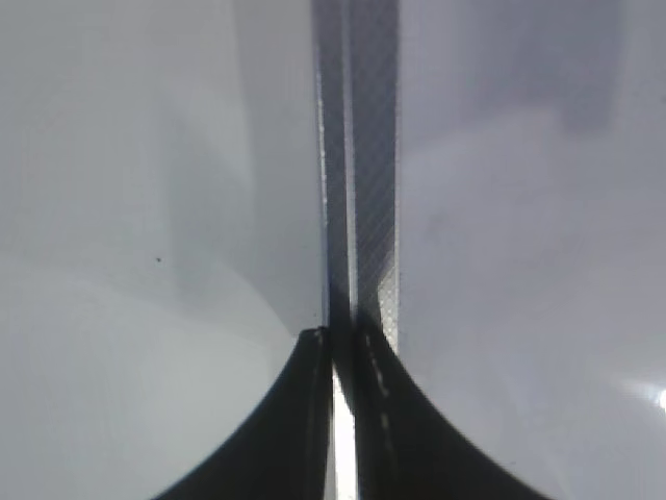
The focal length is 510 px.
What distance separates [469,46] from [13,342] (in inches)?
4.49

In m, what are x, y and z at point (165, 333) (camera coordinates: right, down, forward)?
(-0.037, 0.023, 0.115)

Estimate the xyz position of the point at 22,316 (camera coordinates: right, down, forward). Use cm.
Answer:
(-6.7, 1.8, 11.2)

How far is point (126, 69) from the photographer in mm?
97

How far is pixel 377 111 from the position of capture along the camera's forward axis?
100 millimetres

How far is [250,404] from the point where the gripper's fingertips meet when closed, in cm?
2.3

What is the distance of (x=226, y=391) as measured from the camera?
12.0cm

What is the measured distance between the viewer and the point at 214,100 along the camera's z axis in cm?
9.9

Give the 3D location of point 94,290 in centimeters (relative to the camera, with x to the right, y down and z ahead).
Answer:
(-5.1, 1.2, 11.1)

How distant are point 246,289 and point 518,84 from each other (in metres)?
0.07

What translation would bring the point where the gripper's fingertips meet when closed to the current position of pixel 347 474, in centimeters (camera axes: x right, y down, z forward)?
(0.1, 2.5, 1.0)

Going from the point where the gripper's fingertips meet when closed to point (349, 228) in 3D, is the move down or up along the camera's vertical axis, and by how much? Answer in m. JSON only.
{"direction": "up", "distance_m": 0.036}

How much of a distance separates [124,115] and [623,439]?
0.14m

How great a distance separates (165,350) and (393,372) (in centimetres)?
5.3

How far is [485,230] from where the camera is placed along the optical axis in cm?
10.9

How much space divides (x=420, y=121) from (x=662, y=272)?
0.215 ft

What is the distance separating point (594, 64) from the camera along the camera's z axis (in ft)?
0.33

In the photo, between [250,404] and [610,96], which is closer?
[610,96]

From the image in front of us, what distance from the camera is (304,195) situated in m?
0.10

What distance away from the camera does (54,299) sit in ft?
0.36

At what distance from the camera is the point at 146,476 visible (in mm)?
127

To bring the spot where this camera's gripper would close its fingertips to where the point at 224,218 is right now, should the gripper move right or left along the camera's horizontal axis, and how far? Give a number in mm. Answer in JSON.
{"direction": "left", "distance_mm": 25}

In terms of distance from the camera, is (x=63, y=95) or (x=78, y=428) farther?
(x=78, y=428)

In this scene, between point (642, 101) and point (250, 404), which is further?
point (250, 404)

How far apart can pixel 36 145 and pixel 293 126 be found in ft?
0.16
